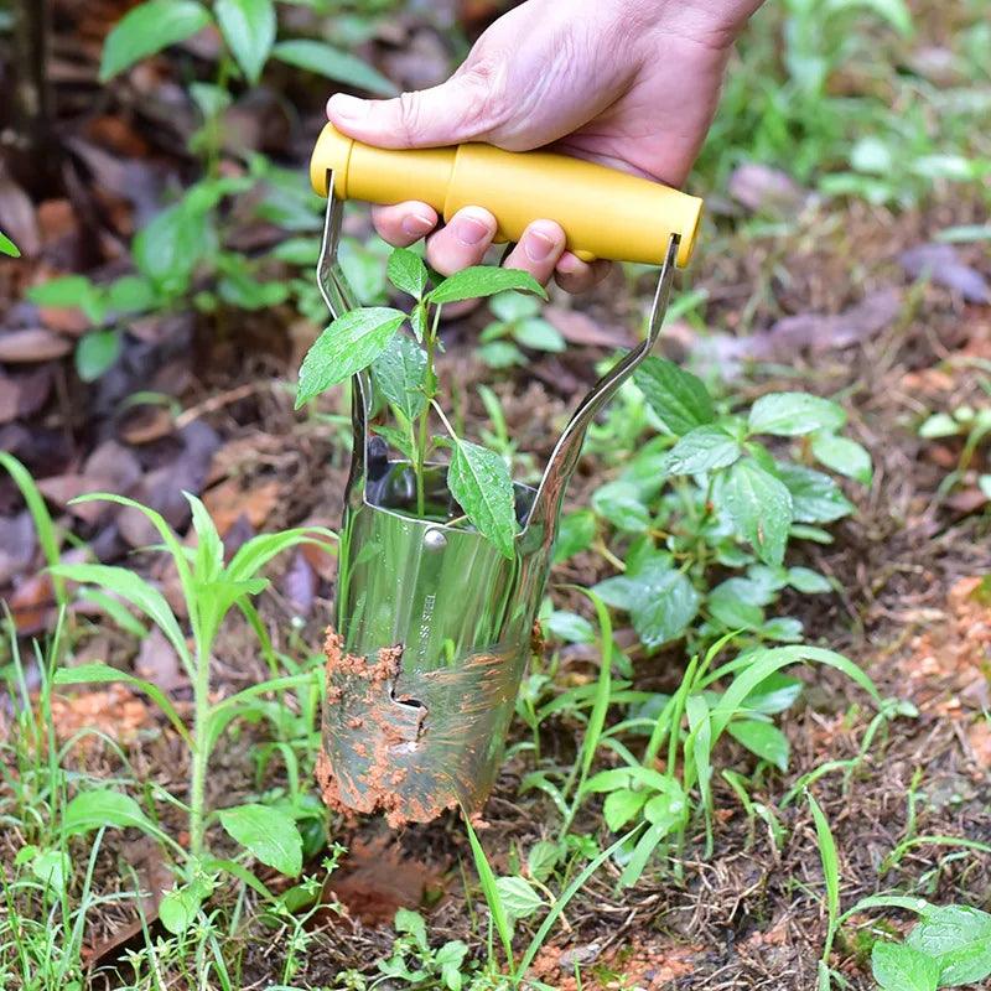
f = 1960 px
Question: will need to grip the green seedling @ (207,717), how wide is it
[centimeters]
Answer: In reality, the green seedling @ (207,717) is 8.7 centimeters wide.

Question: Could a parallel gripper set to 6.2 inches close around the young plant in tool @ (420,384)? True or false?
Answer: true

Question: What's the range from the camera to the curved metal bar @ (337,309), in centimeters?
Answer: In this image, the depth of the curved metal bar @ (337,309) is roughly 66.6 centimeters.

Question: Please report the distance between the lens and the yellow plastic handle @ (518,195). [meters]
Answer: The yellow plastic handle @ (518,195) appears at a camera distance of 0.656 meters.

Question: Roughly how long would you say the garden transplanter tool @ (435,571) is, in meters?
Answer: The longest measurement of the garden transplanter tool @ (435,571) is around 0.228 meters.

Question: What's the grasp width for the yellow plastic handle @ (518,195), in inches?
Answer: The width of the yellow plastic handle @ (518,195) is 1.1 inches.

